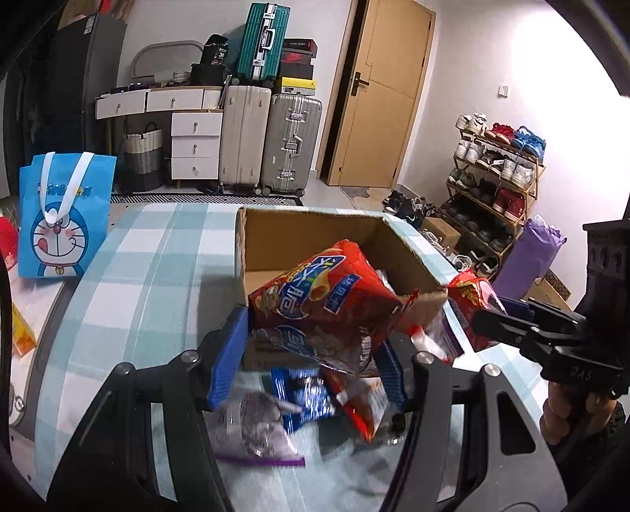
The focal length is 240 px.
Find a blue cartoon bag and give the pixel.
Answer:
(59,224)

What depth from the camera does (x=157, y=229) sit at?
1.677ft

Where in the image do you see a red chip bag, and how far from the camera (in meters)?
(319, 310), 0.091 meters

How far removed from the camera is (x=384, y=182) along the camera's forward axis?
10.175 ft

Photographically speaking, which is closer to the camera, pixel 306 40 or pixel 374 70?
pixel 306 40

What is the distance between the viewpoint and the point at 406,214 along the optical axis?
2266mm

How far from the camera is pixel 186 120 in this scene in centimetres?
169.6

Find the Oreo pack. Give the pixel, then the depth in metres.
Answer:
(311, 395), 0.243 metres

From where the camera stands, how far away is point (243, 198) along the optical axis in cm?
208.0

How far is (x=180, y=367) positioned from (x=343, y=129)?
2828 millimetres

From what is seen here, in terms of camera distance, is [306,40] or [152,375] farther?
[306,40]

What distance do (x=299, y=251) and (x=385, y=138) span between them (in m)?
2.863

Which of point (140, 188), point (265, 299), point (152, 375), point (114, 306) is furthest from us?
point (140, 188)

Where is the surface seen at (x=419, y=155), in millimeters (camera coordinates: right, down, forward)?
(1498, -1220, 2809)

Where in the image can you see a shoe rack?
(496, 177)

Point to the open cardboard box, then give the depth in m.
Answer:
(310, 224), 0.407 m

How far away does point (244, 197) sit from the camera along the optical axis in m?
2.101

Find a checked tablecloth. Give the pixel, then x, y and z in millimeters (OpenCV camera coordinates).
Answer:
(157, 256), at (-309, 18, 436)

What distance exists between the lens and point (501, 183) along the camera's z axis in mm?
1566

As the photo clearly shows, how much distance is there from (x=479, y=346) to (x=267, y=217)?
336mm

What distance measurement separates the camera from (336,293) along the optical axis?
0.088 metres

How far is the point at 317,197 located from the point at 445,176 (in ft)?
5.076

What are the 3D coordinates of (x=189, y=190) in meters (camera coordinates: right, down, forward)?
(-1.099, -0.535, 2.048)
